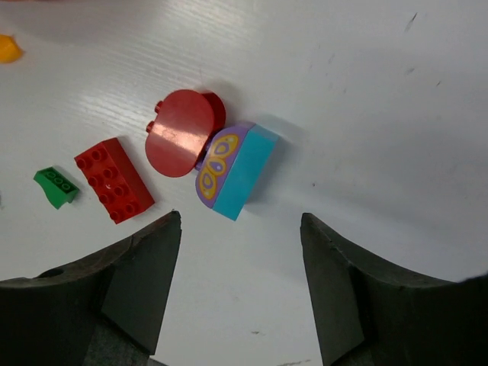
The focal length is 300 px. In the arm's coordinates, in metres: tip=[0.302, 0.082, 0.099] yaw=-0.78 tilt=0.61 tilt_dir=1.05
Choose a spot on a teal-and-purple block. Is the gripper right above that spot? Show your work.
Teal-and-purple block: pixel (260, 141)
Spot straight below the gripper: (258, 184)
Error right in the image ≈ 0.002 m
Error up in the image ≈ 0.029 m
Image right, in the arm's axes = (cos(yaw), sin(yaw)) = (cos(-0.78), sin(-0.78)) = (0.711, -0.703)
Image up, in the arm's axes = (-sin(yaw), cos(yaw)) = (0.703, 0.711)
Move = error right × image right + error up × image up = 0.002 × (0.711, -0.703) + 0.029 × (0.703, 0.711) = (0.022, 0.019) m
Goal = tip + move = (0.302, 0.082) + (0.022, 0.019) = (0.324, 0.101) m
Distance to move = √(0.022² + 0.019²) = 0.029 m
Lined up (within 0.02 m)? 0.029 ≥ 0.02, so no
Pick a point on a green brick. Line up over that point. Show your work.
Green brick: pixel (59, 191)
Spot straight below the gripper: (258, 184)
Error right in the image ≈ -0.173 m
Error up in the image ≈ -0.020 m
Image right, in the arm's axes = (cos(yaw), sin(yaw)) = (cos(-0.78), sin(-0.78)) = (0.711, -0.703)
Image up, in the arm's axes = (-sin(yaw), cos(yaw)) = (0.703, 0.711)
Move = error right × image right + error up × image up = -0.173 × (0.711, -0.703) + (-0.020) × (0.703, 0.711) = (-0.137, 0.107) m
Goal = tip + move = (0.302, 0.082) + (-0.137, 0.107) = (0.165, 0.189) m
Distance to move = √((-0.137)² + 0.107²) = 0.174 m
Lined up before the move (within 0.02 m)? 0.174 ≥ 0.02, so no
